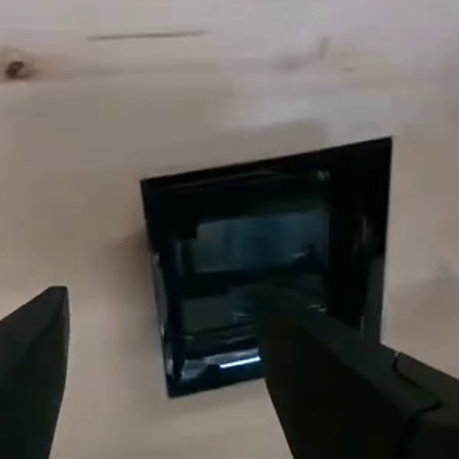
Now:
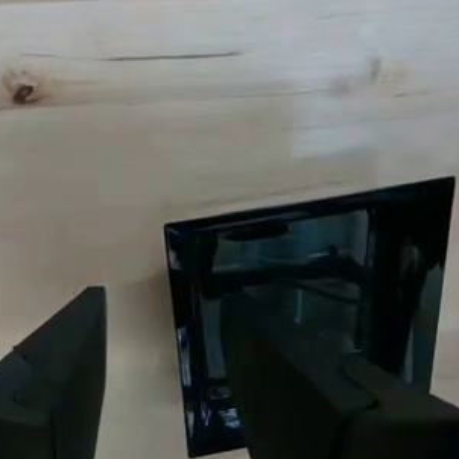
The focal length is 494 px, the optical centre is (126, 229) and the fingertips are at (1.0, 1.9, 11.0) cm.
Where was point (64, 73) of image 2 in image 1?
[51, 51]
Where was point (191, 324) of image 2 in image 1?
[169, 279]
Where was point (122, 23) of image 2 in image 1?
[101, 7]
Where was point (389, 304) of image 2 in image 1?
[345, 263]
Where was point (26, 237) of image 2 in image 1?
[19, 200]
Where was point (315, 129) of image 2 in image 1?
[270, 100]
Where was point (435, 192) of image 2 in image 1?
[376, 152]
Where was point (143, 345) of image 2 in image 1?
[125, 296]
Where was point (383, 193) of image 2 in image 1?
[333, 153]
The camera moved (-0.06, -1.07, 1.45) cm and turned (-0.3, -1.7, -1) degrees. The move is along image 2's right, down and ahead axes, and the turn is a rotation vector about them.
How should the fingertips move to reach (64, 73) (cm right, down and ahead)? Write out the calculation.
In image 1: (51, 51)
Lens distortion: small
Without the rotation = (51, 51) rotated by (0.3, 1.7, 1) degrees = (69, 48)
Shift in y = 48 − 73 = -25 px
Pixels from centre = 48 − 229 = -181 px
Depth = (focal length × move down − pixels from centre × move ahead) / shift = (494 × (-1.07) − (-181) × 1.45) / (-25) = (-528.58 − (-262.45)) / (-25) = -266.13 / (-25) = 10.6 cm
Right of the camera = (x − centre x) × depth / focal length = (64 − 126) × 10.6 / 494 = -1.3 cm
Down from the camera = (y − centre y) × depth / focal length = (73 − 229) × 10.6 / 494 = -3.3 cm
From the fingertips = (right, down, depth) − fingertips = (-1.3, -3.3, 10.6) − (1.0, 1.9, 11.0) = (-2.3, -5.2, -0.4) cm
Would closing now pinch that exact spot? no
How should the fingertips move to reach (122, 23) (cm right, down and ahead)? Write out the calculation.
In image 1: (101, 7)
Lens distortion: small
Without the rotation = (101, 7) rotated by (0.3, 1.7, 1) degrees = (120, 4)
Shift in y = 4 − 23 = -19 px
Pixels from centre = 4 − 229 = -225 px
Depth = (focal length × move down − pixels from centre × move ahead) / shift = (494 × (-1.07) − (-225) × 1.45) / (-19) = (-528.58 − (-326.25)) / (-19) = -202.33 / (-19) = 10.6 cm
Right of the camera = (x − centre x) × depth / focal length = (122 − 126) × 10.6 / 494 = -0.1 cm
Down from the camera = (y − centre y) × depth / focal length = (23 − 229) × 10.6 / 494 = -4.4 cm
From the fingertips = (right, down, depth) − fingertips = (-0.1, -4.4, 10.6) − (1.0, 1.9, 11.0) = (-1.1, -6.3, -0.4) cm
Would closing now pinch that exact spot? no
